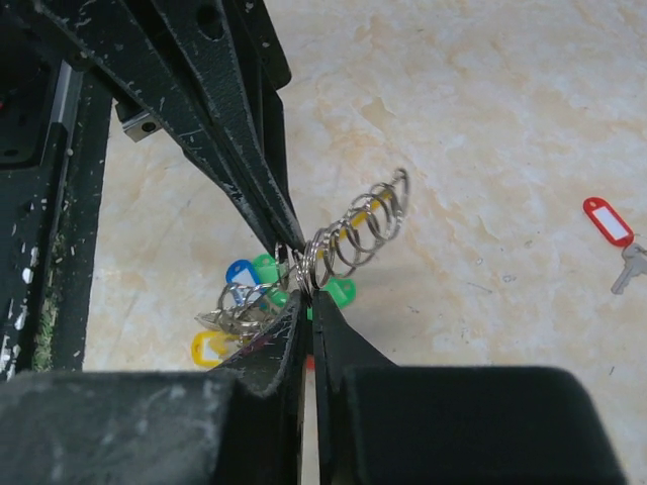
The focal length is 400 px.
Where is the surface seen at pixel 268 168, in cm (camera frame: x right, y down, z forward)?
(-1.9, -2.7, 13.6)

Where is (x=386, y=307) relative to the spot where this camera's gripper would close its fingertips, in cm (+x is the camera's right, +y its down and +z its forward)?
(5.0, 2.5, 13.9)

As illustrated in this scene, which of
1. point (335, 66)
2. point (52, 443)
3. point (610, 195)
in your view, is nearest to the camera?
point (52, 443)

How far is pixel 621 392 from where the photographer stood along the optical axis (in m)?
0.269

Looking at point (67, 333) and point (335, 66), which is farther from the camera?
point (335, 66)

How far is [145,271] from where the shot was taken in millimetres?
292

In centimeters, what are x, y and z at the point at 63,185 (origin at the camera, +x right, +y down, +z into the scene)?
(-22.6, -5.2, 34.0)

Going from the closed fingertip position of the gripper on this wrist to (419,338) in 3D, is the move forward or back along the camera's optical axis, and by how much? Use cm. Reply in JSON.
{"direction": "forward", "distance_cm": 13.0}

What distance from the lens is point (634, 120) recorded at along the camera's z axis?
38.3 centimetres

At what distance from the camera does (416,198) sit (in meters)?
0.331

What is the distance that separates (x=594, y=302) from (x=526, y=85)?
229 millimetres

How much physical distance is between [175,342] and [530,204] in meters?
0.302

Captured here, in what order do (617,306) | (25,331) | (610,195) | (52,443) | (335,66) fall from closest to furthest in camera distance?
(52,443)
(25,331)
(617,306)
(610,195)
(335,66)

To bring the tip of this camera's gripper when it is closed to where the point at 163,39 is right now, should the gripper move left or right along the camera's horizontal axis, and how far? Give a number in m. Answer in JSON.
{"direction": "left", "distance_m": 0.045}

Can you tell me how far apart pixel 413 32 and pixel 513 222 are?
24.1 centimetres

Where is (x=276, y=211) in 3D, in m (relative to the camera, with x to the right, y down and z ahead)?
(-0.016, -0.012, 0.138)

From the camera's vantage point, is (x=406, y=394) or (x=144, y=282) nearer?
(x=406, y=394)

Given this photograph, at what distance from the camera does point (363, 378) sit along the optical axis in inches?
1.35

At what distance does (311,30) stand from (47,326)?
14.56 inches

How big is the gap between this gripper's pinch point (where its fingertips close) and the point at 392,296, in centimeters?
15.4

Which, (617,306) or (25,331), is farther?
(617,306)

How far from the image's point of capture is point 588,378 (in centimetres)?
27.2

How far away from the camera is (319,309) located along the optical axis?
120mm

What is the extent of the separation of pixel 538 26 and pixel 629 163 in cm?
19.3

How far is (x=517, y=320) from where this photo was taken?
11.35 inches

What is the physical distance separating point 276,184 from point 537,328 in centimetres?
24.2

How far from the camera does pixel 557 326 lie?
0.287 meters
